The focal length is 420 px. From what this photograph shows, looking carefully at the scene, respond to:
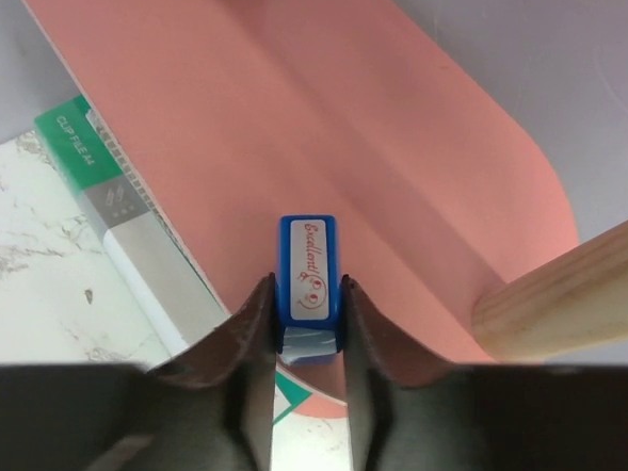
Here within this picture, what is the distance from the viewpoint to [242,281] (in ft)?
0.535

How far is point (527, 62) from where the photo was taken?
0.847 ft

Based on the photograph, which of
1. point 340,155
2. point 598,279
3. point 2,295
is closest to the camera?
point 598,279

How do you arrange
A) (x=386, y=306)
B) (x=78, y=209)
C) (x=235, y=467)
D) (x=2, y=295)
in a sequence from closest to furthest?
(x=235, y=467) < (x=386, y=306) < (x=2, y=295) < (x=78, y=209)

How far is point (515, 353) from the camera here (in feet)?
0.501

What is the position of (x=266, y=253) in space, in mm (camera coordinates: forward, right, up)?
(169, -19, -7)

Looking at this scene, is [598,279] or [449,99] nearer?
[598,279]

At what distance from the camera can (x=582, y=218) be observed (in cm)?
29.0

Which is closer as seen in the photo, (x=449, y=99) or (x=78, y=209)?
(x=449, y=99)

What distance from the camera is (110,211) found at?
12.85 inches

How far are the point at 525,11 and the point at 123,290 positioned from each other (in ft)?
1.152

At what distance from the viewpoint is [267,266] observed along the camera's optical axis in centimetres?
16.7

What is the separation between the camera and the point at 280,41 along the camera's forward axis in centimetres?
22.1

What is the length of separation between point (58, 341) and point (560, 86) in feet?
1.303

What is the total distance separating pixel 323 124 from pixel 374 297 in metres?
0.088

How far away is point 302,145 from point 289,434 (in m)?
0.232

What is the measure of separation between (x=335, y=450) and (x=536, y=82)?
0.973ft

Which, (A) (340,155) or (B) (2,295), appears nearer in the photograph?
(A) (340,155)

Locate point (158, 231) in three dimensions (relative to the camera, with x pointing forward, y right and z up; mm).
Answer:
(329, -123, 3)

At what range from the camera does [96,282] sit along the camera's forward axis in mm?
345

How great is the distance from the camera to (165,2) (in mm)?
221

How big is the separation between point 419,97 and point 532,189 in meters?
0.073

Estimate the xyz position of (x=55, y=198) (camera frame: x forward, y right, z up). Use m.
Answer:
(0.370, -0.231, 0.033)
